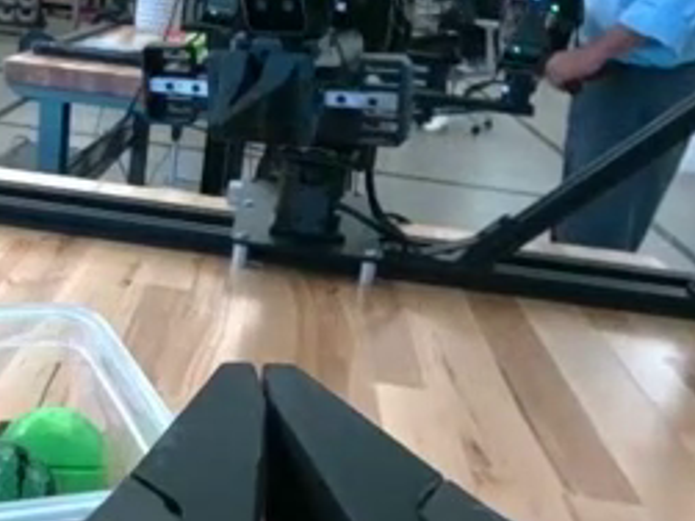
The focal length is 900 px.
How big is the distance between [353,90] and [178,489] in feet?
1.754

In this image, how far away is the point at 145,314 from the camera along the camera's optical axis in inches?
23.75

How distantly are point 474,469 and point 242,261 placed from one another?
0.308 m

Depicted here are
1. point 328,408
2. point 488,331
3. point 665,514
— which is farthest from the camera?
point 488,331

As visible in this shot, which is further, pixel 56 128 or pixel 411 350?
pixel 56 128

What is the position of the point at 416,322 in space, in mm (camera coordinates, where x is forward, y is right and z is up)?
(677, 48, -46)

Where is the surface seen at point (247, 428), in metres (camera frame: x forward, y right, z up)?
(0.085, -0.010, -0.016)

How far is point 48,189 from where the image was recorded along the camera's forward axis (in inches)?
31.11

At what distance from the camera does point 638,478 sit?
51.2cm

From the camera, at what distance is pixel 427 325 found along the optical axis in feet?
2.211

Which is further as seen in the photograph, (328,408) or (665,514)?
(665,514)

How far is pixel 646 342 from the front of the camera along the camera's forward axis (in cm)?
71.1

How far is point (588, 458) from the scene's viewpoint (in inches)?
20.55

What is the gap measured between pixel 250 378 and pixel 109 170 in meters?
2.256

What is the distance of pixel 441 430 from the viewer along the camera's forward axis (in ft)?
1.711

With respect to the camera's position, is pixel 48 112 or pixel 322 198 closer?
pixel 322 198

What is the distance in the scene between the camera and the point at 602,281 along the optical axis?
77.7cm

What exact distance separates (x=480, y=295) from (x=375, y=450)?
67.9 centimetres

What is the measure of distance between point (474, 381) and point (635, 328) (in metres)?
0.205

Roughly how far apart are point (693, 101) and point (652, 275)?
0.501 feet

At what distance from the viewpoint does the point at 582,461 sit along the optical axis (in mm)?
517

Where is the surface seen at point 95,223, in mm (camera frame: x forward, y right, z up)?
(738, -214, 32)

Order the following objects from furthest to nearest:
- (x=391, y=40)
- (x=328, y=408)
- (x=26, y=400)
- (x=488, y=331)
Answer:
(x=488, y=331) → (x=391, y=40) → (x=26, y=400) → (x=328, y=408)
